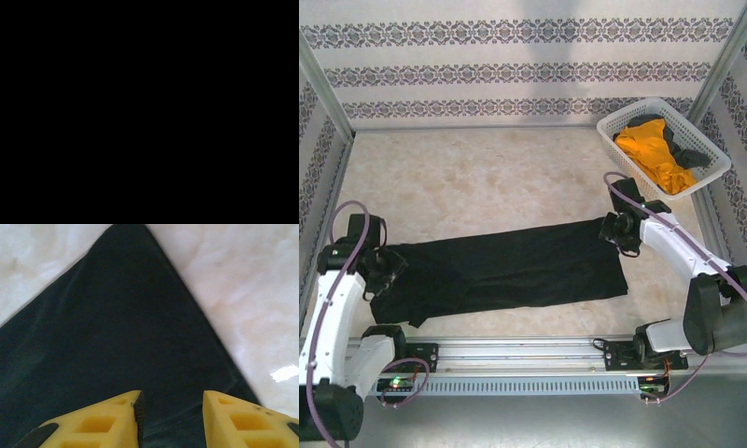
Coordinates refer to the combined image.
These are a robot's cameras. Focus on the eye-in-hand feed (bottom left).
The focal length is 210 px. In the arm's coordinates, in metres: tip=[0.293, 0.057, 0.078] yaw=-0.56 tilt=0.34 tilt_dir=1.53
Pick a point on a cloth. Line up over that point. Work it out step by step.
Cloth: at (118, 329)
Where the gripper would land: (188, 354)
Gap right in the image ≈ -0.054 m
Gap up in the image ≈ 0.017 m
Image right, in the arm's axes = (cos(yaw), sin(yaw)) = (cos(-0.56), sin(-0.56)) = (0.847, -0.531)
Image up, in the arm's axes = (-sin(yaw), cos(yaw)) = (0.531, 0.847)
Move = gap right × image right + gap up × image up = -0.054 × (0.847, -0.531) + 0.017 × (0.531, 0.847) = (-0.037, 0.043) m
Target = tip + move = (0.293, 0.057) + (-0.037, 0.043) = (0.256, 0.100) m
Length of the move = √((-0.037)² + 0.043²) = 0.057 m
Already lined up (within 0.02 m)? 0.057 ≥ 0.02, so no
